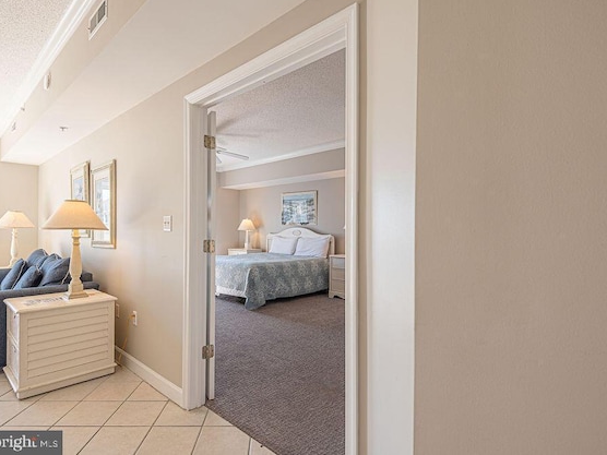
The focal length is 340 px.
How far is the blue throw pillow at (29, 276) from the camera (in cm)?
323.2
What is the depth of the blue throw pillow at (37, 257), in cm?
414.5
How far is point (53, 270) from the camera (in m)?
3.189
